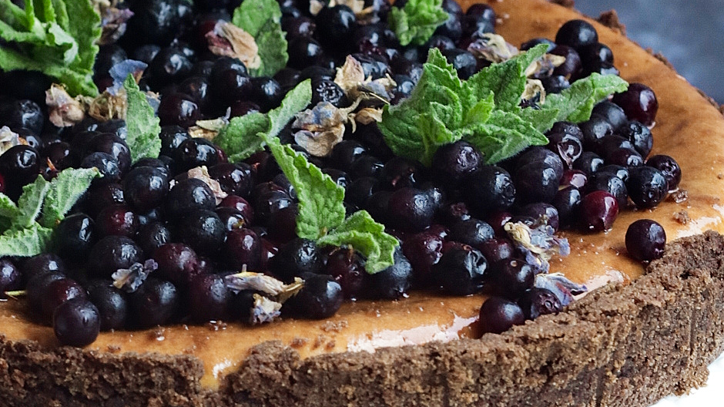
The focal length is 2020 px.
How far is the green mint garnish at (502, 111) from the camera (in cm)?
211.9
